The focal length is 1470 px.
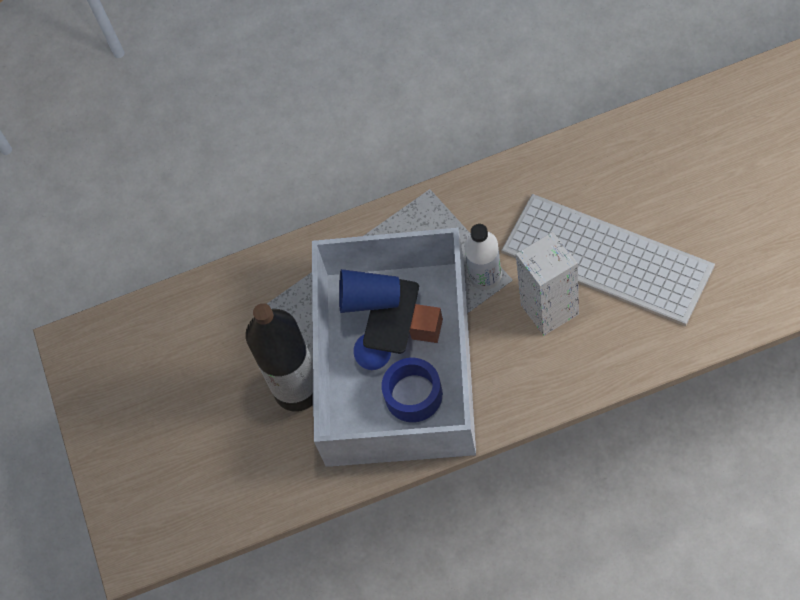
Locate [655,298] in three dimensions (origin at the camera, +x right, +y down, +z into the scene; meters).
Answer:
(0.450, -0.003, 2.584)

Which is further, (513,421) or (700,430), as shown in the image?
(700,430)

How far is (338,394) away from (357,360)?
0.073 metres

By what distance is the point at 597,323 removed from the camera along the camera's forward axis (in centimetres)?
259.4

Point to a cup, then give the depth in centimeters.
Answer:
[367, 291], 252.5 centimeters

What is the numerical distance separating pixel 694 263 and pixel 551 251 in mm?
313

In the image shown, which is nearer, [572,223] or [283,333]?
[283,333]

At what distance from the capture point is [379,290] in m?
2.531

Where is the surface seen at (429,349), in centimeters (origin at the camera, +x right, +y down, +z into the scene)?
(5.2, 8.8, 260.5)

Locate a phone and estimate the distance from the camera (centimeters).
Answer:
(392, 322), 256.0 centimeters

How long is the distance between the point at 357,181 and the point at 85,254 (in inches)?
26.50

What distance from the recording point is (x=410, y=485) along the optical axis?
2.513 meters

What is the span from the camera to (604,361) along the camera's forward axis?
256.0 centimetres

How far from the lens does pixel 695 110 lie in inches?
108.92

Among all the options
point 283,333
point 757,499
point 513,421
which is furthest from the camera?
point 757,499

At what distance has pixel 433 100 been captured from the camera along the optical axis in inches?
141.28

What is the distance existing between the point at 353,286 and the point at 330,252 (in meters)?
0.125

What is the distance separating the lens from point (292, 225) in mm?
3478

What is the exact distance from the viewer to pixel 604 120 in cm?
278.1
